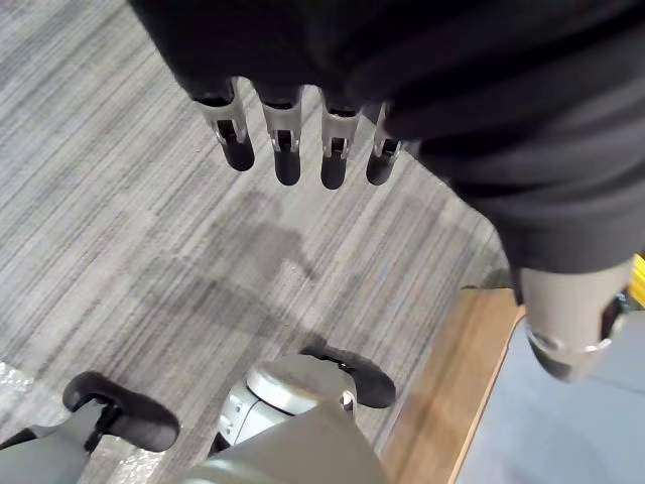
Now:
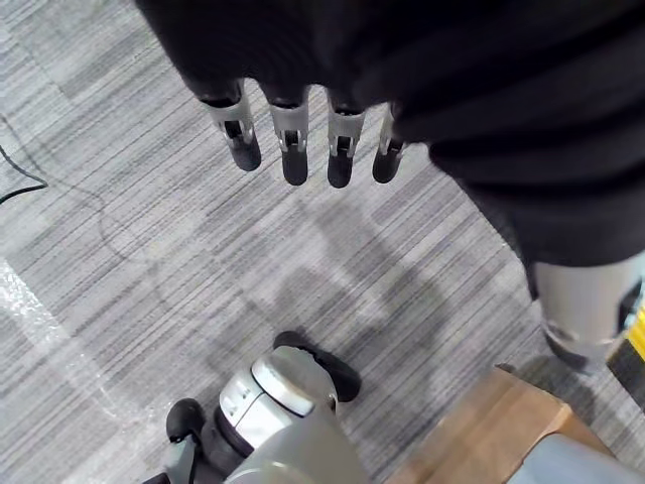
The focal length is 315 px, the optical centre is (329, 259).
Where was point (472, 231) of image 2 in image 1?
[412, 178]
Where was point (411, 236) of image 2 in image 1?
[363, 193]
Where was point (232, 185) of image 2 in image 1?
[177, 178]
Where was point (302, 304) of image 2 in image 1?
[281, 279]
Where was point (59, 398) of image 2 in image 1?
hidden
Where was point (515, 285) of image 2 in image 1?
[459, 216]
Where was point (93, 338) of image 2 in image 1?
[61, 374]
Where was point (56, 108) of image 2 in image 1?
out of view
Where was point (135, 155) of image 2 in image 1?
[59, 167]
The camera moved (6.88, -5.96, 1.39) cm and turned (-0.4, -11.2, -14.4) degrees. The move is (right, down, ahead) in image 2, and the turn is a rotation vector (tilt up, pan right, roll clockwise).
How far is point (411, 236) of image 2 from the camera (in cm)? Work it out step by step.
In image 1: (363, 193)
Lens distortion: small
With the camera's turn undone = (363, 193) rotated by (0.4, 11.2, 14.4) degrees = (444, 207)
Shift in x = 444 - 411 = 33 px
Pixels from centre = 444 - 329 = 115 px
Depth = (focal length * move right - pixels from centre * move ahead) / shift = (315 * 6.88 - 115 * 1.39) / 33 = (2167.2 - 159.85) / 33 = 2007.35 / 33 = 60.8 cm
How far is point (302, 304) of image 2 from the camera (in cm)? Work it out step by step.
In image 1: (281, 279)
Lens distortion: small
With the camera's turn undone = (281, 279) rotated by (0.4, 11.2, 14.4) degrees = (339, 272)
Shift in x = 339 - 302 = 37 px
Pixels from centre = 339 - 329 = 10 px
Depth = (focal length * move right - pixels from centre * move ahead) / shift = (315 * 6.88 - 10 * 1.39) / 37 = (2167.2 - 13.9) / 37 = 2153.3 / 37 = 58.2 cm
